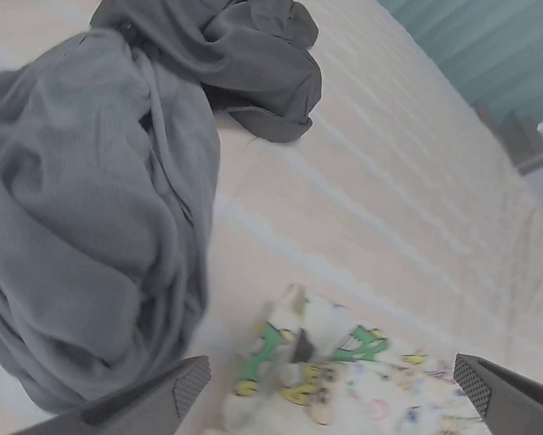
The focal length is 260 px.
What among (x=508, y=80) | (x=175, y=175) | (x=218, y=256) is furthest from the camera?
(x=508, y=80)

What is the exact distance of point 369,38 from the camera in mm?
497

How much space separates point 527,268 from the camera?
50.1 cm

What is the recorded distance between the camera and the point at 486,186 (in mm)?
581

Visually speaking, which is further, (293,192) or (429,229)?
(429,229)

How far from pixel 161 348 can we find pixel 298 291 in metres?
0.092

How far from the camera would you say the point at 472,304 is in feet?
1.011

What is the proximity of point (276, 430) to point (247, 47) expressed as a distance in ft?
0.718

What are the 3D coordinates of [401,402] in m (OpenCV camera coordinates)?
(0.101, 0.155, 0.167)

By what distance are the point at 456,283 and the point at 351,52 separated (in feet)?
1.377

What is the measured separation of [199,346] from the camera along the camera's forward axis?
14.1cm

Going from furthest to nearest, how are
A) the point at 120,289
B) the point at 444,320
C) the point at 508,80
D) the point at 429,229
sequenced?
1. the point at 508,80
2. the point at 429,229
3. the point at 444,320
4. the point at 120,289

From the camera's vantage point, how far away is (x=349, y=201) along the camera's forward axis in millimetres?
247

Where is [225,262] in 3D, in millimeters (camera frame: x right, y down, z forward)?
(-30, 28, 168)

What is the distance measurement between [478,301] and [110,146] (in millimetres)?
484

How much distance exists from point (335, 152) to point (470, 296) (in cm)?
30.5

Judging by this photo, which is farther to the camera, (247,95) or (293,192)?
(293,192)

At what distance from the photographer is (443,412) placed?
0.596 feet

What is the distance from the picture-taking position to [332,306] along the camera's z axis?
0.161m

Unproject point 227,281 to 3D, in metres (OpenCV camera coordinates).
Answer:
(-0.029, 0.040, 0.164)

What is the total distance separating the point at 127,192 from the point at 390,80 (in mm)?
526

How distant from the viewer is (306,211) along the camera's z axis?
0.216 meters
